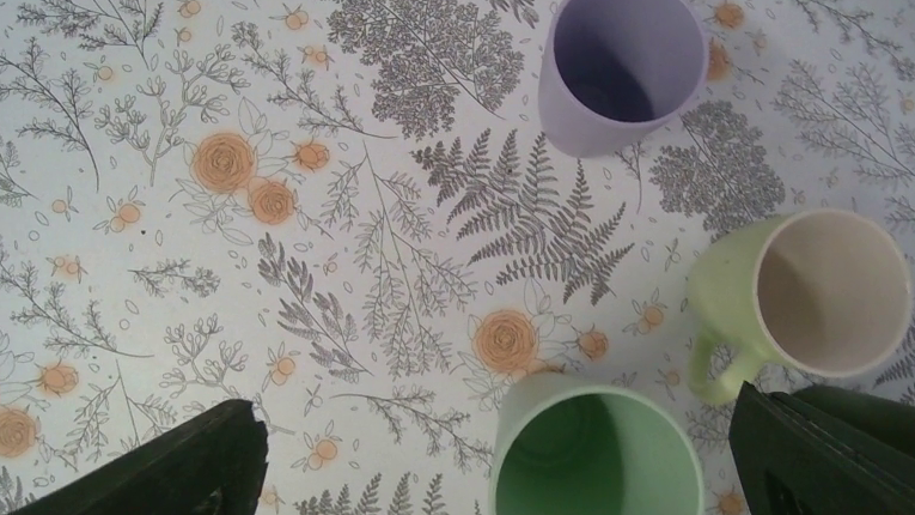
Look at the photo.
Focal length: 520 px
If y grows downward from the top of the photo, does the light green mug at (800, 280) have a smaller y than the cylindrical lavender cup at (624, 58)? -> no
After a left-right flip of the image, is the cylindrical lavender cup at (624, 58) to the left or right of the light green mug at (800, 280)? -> right
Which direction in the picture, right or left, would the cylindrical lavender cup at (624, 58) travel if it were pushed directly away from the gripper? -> right
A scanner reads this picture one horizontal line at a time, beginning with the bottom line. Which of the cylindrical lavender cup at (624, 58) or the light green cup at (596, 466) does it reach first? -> the light green cup
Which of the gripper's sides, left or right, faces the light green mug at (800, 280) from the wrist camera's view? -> right
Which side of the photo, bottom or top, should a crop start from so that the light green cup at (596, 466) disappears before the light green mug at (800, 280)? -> bottom
